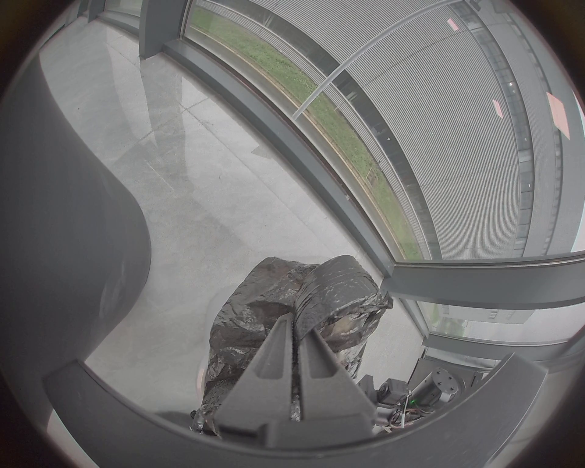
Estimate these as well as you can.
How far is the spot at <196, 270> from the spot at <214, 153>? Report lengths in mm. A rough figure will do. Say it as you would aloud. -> three hundred millimetres
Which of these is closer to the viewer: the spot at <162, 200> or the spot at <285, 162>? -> the spot at <162, 200>
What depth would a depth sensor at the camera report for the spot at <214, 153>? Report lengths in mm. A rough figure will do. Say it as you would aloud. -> three hundred sixty-five millimetres
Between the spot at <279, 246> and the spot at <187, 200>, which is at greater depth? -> the spot at <279, 246>
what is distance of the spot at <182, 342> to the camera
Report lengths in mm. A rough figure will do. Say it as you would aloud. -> two hundred ninety-three millimetres
